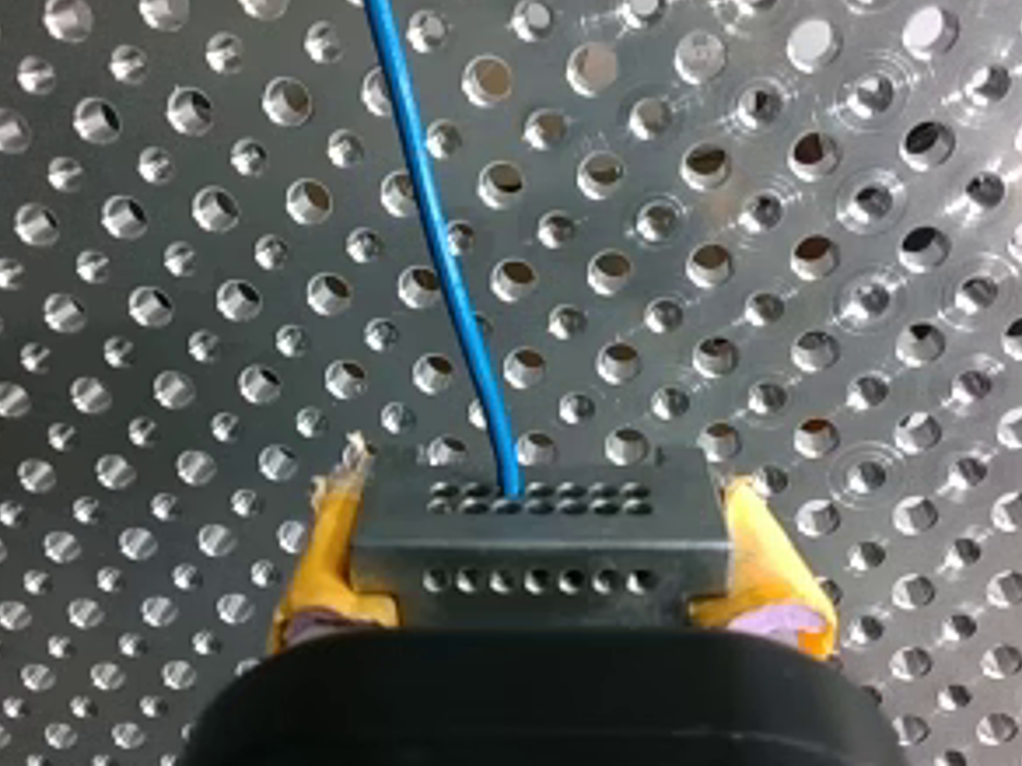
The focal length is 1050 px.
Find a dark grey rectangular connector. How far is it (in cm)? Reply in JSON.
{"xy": [586, 554], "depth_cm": 11.2}
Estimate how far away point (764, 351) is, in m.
0.22
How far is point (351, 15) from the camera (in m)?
0.20
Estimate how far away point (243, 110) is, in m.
0.21
